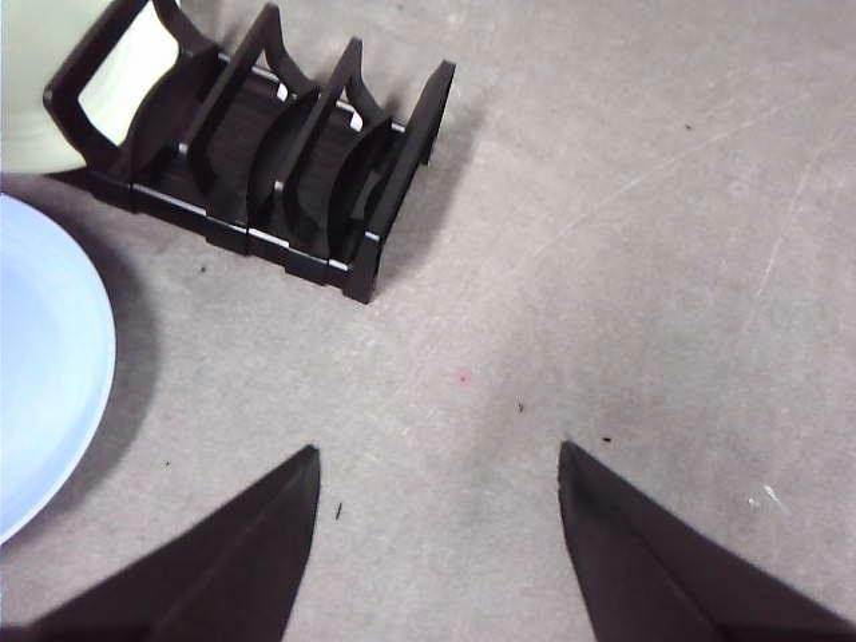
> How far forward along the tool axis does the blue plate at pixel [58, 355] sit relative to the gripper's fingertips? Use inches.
About 7in
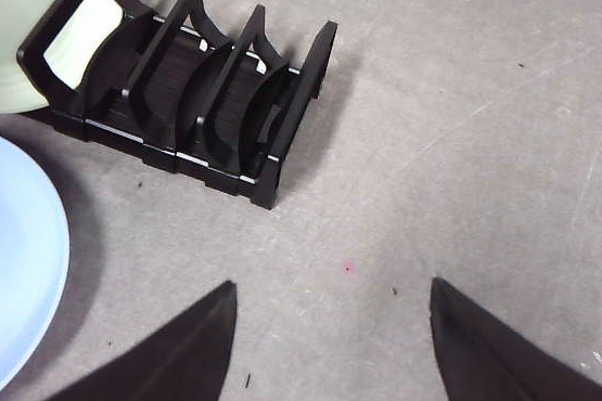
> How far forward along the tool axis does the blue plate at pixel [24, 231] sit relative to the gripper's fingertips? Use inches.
About 7in
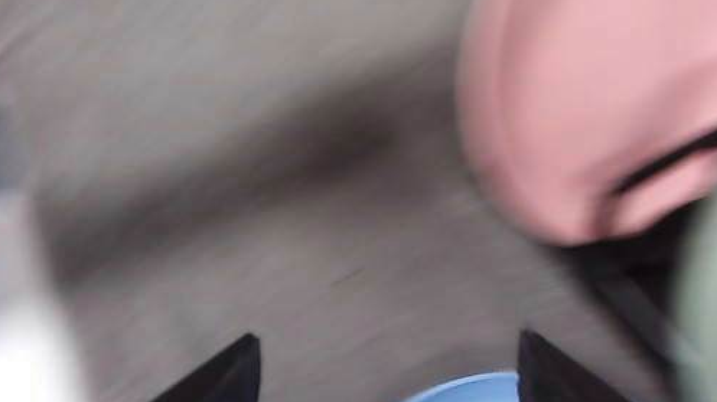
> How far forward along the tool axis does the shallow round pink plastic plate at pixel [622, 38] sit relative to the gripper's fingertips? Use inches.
About 10in
